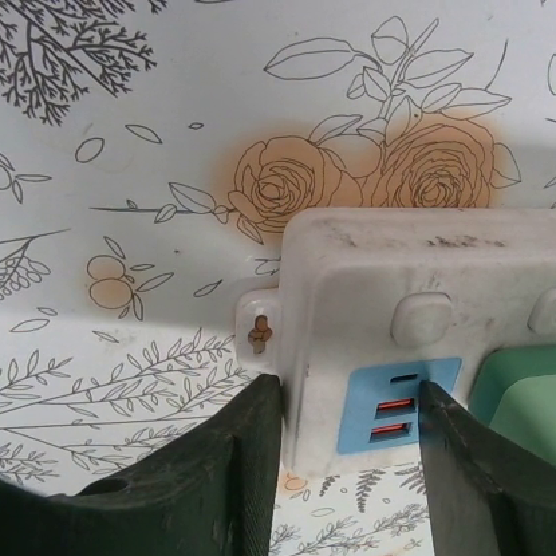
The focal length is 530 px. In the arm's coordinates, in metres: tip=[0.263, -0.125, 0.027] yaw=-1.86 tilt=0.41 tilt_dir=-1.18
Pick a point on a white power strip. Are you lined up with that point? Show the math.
White power strip: pixel (422, 288)
Where the gripper would land: (349, 388)
Offset right in the image ≈ 0.015 m
Offset up in the image ≈ 0.036 m
Image right, in the arm's axes = (cos(yaw), sin(yaw)) = (cos(-1.86), sin(-1.86)) = (-0.285, -0.958)
Image up, in the arm's axes = (-sin(yaw), cos(yaw)) = (0.958, -0.285)
Move = offset right · image right + offset up · image up = 0.015 · (-0.285, -0.958) + 0.036 · (0.958, -0.285) = (0.030, -0.025) m
New position = tip + move = (0.263, -0.125) + (0.030, -0.025) = (0.293, -0.150) m
Distance to move = √(0.030² + (-0.025)²) = 0.039 m
Lined up (within 0.02 m)? 0.039 ≥ 0.02, so no
